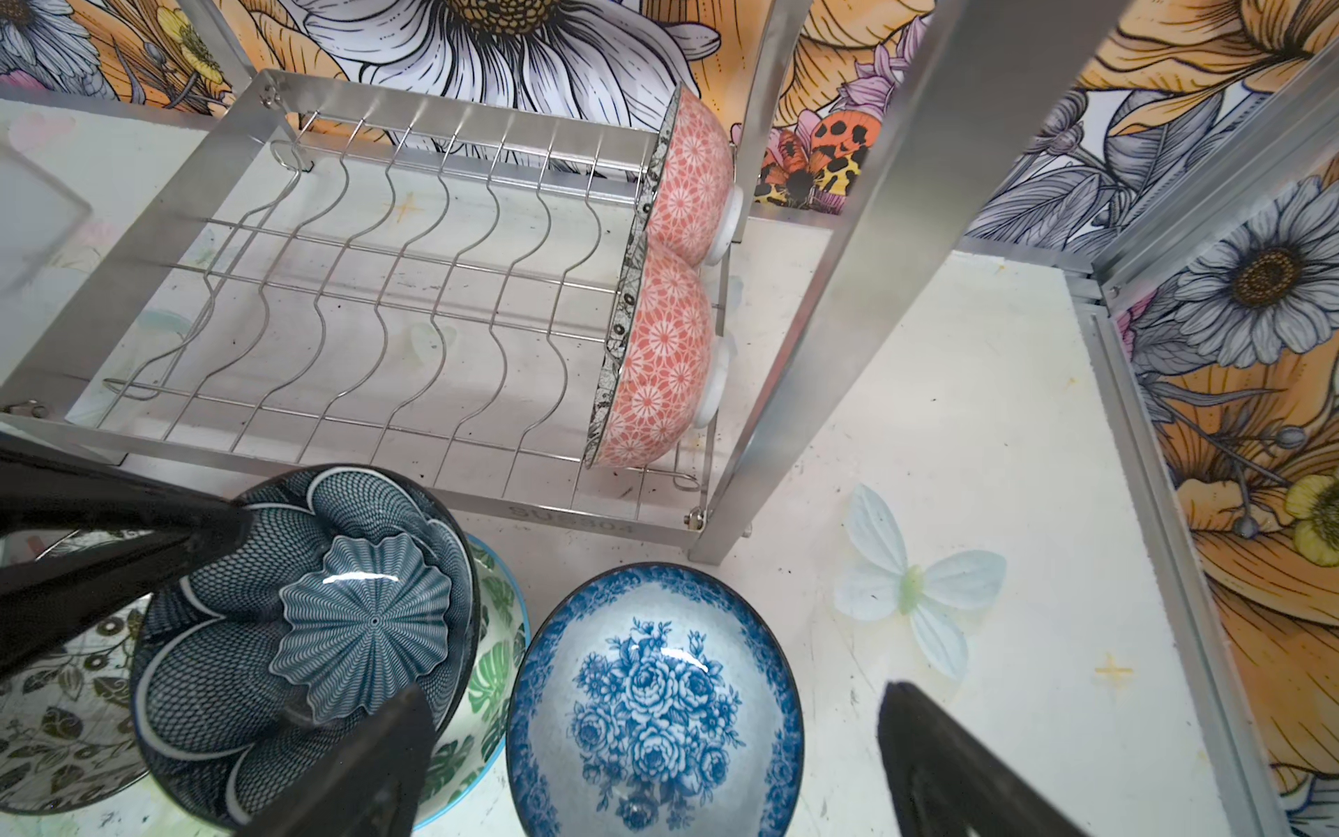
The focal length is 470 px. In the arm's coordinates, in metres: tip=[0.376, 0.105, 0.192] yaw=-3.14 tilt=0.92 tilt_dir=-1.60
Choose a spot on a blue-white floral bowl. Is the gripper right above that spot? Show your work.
Blue-white floral bowl: at (653, 725)
Spot straight below the gripper: (637, 695)
Gap right in the picture ≈ 0.007 m
Gap up in the picture ≈ -0.012 m
Picture right, in the arm's axes = (cos(yaw), sin(yaw)) = (cos(-3.14), sin(-3.14)) = (-1.000, -0.002)
Picture up, in the arm's axes = (-sin(yaw), cos(yaw)) = (0.002, -1.000)
Move = gap right * picture right + gap up * picture up = 0.007 * (-1.000, -0.002) + (-0.012) * (0.002, -1.000) = (-0.007, 0.012) m
New position = tip + move = (0.376, 0.105) + (-0.007, 0.012) = (0.369, 0.117) m
Length of the move = sqrt((-0.007)^2 + 0.012^2) = 0.014 m
Lined up (within 0.02 m)? 0.014 < 0.02, so yes
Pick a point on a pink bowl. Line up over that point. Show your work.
Pink bowl: at (694, 196)
Spot straight below the gripper: (637, 695)
Gap right in the picture ≈ 0.026 m
Gap up in the picture ≈ 0.230 m
Picture right, in the arm's axes = (cos(yaw), sin(yaw)) = (cos(-3.14), sin(-3.14)) = (-1.000, -0.002)
Picture up, in the arm's axes = (-sin(yaw), cos(yaw)) = (0.002, -1.000)
Move = gap right * picture right + gap up * picture up = 0.026 * (-1.000, -0.002) + 0.230 * (0.002, -1.000) = (-0.026, -0.230) m
New position = tip + move = (0.376, 0.105) + (-0.026, -0.230) = (0.350, -0.125) m
Length of the move = sqrt((-0.026)^2 + (-0.230)^2) = 0.231 m
Lined up before moving (within 0.02 m)? 0.231 >= 0.02, so no
